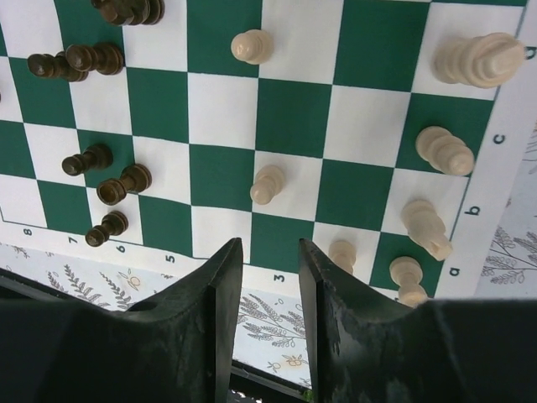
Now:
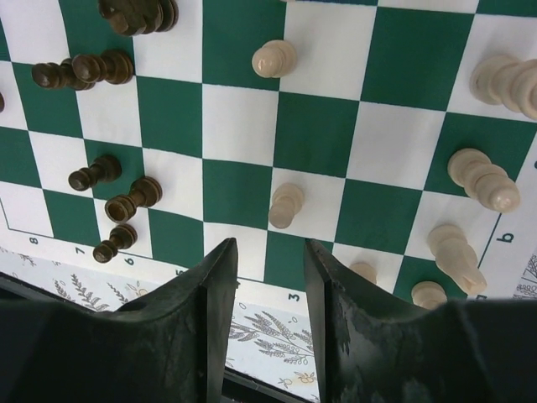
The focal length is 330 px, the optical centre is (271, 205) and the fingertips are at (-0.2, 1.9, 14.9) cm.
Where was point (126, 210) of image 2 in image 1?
[117, 192]
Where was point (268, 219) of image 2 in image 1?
[252, 201]
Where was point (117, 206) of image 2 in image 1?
[108, 189]
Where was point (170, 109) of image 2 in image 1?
[158, 98]
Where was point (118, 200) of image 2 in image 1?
[110, 182]
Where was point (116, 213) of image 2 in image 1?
[107, 196]
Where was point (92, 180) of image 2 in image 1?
[85, 166]
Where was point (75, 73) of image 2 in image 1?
[69, 62]
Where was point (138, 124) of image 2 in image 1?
[129, 113]
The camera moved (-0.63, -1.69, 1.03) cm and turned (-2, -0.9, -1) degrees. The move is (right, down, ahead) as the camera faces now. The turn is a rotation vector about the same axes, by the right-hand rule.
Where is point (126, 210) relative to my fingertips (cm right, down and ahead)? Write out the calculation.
Match in image 1: (117, 192)
Lens distortion: small
Without the rotation = (117, 192) rotated by (2, 0.9, 1) degrees = (123, 178)
Parallax in y = 178 - 210 = -32 px
Pixels from centre = 178 - 205 = -27 px
Depth = (focal length · move down - pixels from centre · move ahead) / parallax = (330 · (-1.69) - (-27) · 1.03) / (-32) = (-557.7 - (-27.81)) / (-32) = -529.89 / (-32) = 16.6 cm
Right of the camera = (x - centre x) · depth / focal length = (126 - 271) · 16.6 / 330 = -7.3 cm
Down from the camera = (y - centre y) · depth / focal length = (210 - 205) · 16.6 / 330 = 0.3 cm
From the fingertips = (right, down, depth) - fingertips = (-7.3, 0.3, 16.6) - (-0.2, 1.9, 14.9) = (-7.1, -1.6, 1.7) cm
If I closed now, would that point be between the fingertips? no
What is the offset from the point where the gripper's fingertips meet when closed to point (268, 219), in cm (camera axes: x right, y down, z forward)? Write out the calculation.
Match in image 1: (252, 201)
Lens distortion: small
Without the rotation = (252, 201) rotated by (2, 0.9, 1) degrees = (257, 189)
Parallax in y = 189 - 219 = -30 px
Pixels from centre = 189 - 205 = -16 px
Depth = (focal length · move down - pixels from centre · move ahead) / parallax = (330 · (-1.69) - (-16) · 1.03) / (-30) = (-557.7 - (-16.48)) / (-30) = -541.22 / (-30) = 18.0 cm
Right of the camera = (x - centre x) · depth / focal length = (268 - 271) · 18.0 / 330 = -0.2 cm
Down from the camera = (y - centre y) · depth / focal length = (219 - 205) · 18.0 / 330 = 0.8 cm
From the fingertips = (right, down, depth) - fingertips = (-0.2, 0.8, 18.0) - (-0.2, 1.9, 14.9) = (0.0, -1.1, 3.1) cm
If I closed now, would that point be between the fingertips? no
